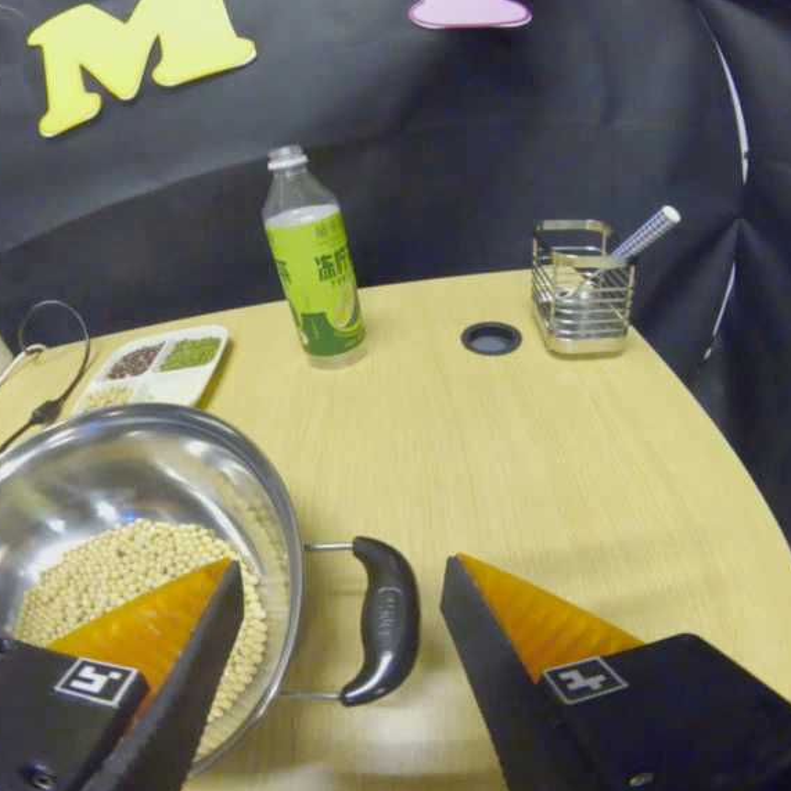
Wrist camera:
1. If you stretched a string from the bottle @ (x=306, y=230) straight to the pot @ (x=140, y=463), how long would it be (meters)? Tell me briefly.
About 0.223 metres apart.
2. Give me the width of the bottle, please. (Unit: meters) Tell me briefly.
Something like 0.059 metres.
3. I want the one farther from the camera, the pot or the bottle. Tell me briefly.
The bottle is further.
